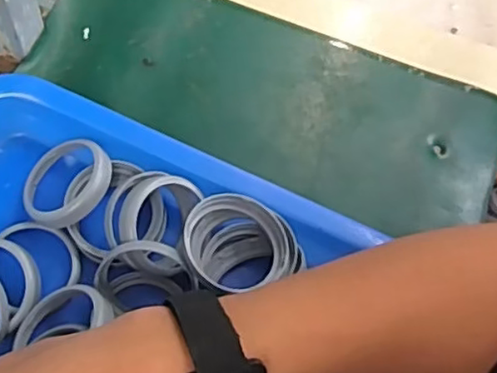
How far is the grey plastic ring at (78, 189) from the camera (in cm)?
40.3
